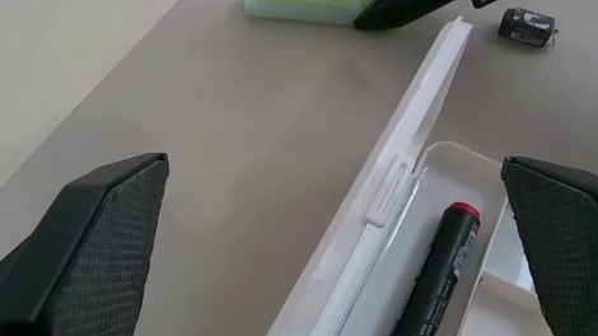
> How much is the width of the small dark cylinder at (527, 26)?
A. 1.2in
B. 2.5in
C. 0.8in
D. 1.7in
C. 0.8in
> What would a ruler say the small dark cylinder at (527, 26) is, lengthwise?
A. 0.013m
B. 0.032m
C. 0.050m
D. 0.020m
B. 0.032m
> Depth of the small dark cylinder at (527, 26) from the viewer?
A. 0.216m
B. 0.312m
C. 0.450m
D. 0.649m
B. 0.312m
